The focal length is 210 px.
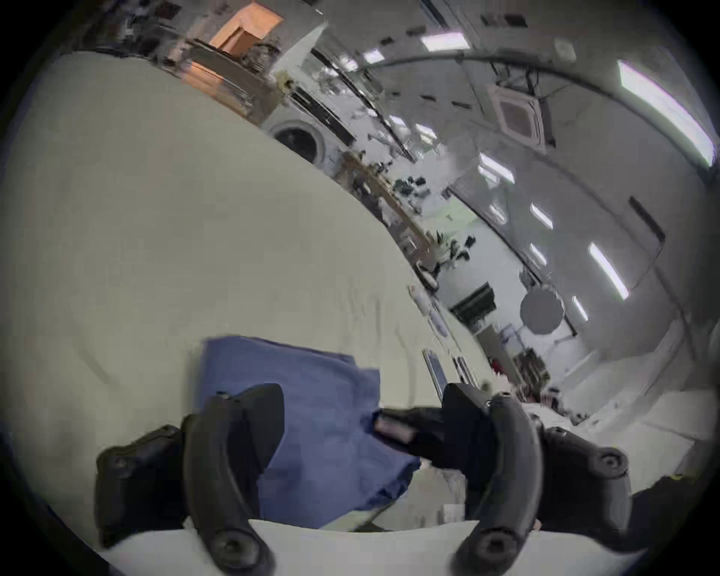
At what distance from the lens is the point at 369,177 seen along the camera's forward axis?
1565mm

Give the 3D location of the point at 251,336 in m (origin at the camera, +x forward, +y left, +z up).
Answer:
(0.196, 0.111, -0.048)

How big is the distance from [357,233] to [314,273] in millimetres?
406

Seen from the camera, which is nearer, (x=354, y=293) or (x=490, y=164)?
(x=354, y=293)

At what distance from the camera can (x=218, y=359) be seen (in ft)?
0.498

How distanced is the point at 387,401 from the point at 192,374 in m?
0.267

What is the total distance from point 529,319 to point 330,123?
12.465ft

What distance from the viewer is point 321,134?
118.2 centimetres

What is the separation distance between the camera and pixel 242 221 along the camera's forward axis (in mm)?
283

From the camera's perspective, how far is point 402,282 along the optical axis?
807mm

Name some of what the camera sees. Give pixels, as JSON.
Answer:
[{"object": "shirt", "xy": [310, 409]}]

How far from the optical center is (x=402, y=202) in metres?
4.308

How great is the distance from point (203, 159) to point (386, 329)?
50.0 centimetres

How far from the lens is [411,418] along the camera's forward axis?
0.646ft

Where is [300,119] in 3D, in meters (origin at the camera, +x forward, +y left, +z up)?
(1.056, 0.383, 1.087)

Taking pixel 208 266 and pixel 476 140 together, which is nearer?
pixel 208 266

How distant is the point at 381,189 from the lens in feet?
5.480
